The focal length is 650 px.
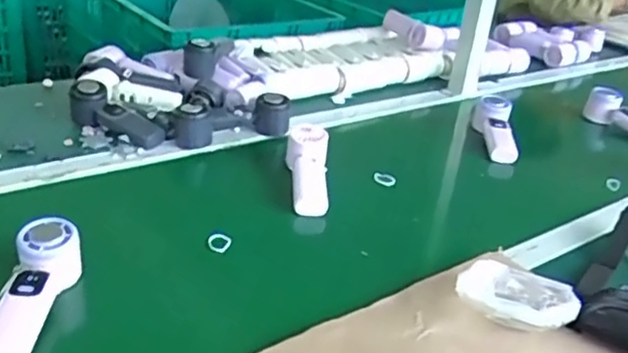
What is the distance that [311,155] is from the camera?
35.14 inches

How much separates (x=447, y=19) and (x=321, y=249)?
96.6 cm

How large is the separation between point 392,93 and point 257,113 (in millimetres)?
345

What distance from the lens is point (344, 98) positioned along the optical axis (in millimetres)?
1189

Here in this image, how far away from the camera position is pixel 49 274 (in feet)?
2.02

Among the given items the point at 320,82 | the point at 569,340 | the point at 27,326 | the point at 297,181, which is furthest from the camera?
the point at 320,82

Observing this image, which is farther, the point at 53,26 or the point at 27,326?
the point at 53,26

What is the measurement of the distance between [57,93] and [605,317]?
0.88 metres

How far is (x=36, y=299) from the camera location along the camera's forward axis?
0.59 m

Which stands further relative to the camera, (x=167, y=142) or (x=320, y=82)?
(x=320, y=82)

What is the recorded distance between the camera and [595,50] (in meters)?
1.67

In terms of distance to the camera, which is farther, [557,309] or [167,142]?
[167,142]

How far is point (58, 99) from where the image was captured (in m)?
1.07

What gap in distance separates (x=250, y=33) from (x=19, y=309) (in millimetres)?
918

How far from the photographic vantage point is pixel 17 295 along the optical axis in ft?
1.92

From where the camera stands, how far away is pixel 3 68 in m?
1.62

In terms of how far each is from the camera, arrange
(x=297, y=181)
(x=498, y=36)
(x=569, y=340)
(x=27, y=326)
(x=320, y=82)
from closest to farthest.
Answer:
(x=27, y=326) → (x=569, y=340) → (x=297, y=181) → (x=320, y=82) → (x=498, y=36)

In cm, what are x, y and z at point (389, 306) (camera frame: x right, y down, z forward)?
(7.6, 13.0, 65.7)

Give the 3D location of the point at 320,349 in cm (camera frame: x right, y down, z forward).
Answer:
(0.6, 15.4, 58.3)

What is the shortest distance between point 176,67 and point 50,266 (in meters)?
0.55

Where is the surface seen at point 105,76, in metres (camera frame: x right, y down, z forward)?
(-0.328, -0.157, 1.024)

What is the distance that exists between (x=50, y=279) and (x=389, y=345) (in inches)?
12.74

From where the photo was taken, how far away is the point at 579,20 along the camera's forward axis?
2.00 m
